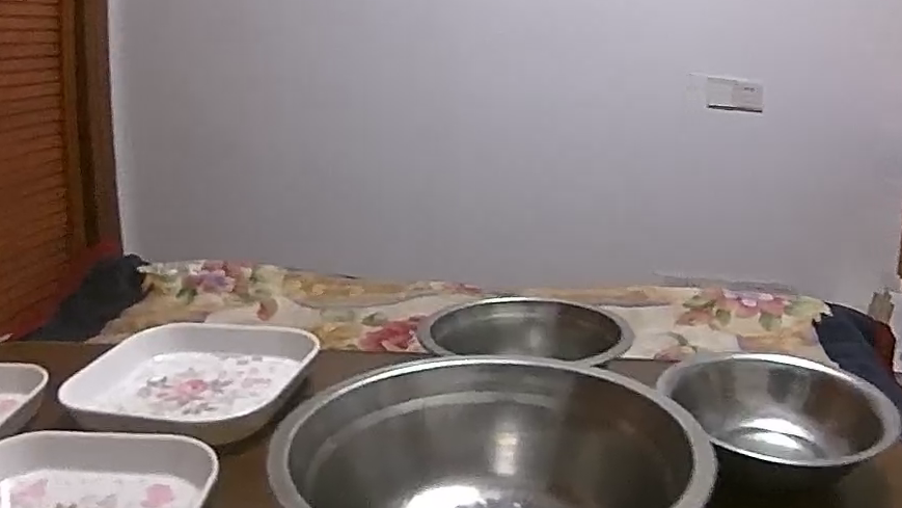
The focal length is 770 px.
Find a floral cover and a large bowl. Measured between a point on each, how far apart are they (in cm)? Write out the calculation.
Floral cover: pixel (337, 291), depth ≈ 151.3 cm
Large bowl: pixel (490, 472), depth ≈ 34.9 cm
Gap in the image plane ≈ 30.4 cm
Depth gap = 151.3 - 34.9 = 116.4 cm
Distance = sqrt(gap in the image plane^2 + depth gap^2) = sqrt(30.4^2 + 116.4^2) = 120.3 cm
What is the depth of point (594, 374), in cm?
33.8
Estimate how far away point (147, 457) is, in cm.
36.6
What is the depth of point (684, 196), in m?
2.06
